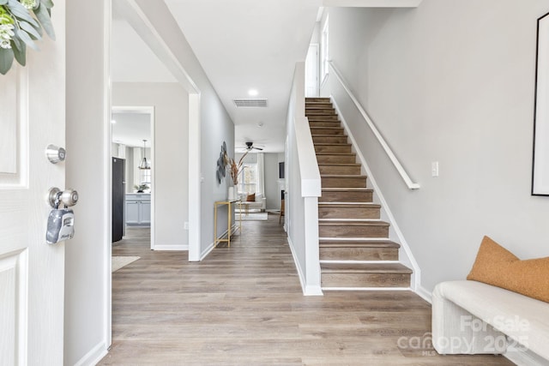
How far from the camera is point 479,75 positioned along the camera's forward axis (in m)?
1.73

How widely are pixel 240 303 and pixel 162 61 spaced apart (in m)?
2.27

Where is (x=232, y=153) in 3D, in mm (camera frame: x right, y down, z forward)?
(-961, -693, 6289)

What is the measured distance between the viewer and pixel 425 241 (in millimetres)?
2309

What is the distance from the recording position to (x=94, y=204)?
1446 millimetres

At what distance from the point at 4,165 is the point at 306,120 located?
113 inches

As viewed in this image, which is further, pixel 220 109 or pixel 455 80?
pixel 220 109

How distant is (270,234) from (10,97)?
189 inches

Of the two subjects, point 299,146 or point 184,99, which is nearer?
point 299,146

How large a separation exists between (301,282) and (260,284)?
0.39 m

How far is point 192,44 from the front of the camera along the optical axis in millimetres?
2980

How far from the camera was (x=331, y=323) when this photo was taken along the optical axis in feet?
6.10

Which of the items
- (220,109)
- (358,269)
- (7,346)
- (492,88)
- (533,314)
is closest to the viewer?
(7,346)

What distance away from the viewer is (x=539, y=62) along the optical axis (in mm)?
1353

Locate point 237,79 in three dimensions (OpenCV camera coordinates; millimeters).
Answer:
(-535, -1487, 3902)

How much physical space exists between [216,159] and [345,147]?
2.10 metres

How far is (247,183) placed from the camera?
37.3ft

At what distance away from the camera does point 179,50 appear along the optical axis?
2.71 metres

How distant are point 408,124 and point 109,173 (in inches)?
96.7

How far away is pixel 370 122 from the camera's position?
10.5 feet

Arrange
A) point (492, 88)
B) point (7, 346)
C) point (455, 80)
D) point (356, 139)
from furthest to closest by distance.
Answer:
point (356, 139), point (455, 80), point (492, 88), point (7, 346)

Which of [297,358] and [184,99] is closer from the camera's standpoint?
[297,358]

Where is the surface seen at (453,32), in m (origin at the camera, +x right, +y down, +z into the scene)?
(1.29, -1.09, 1.97)
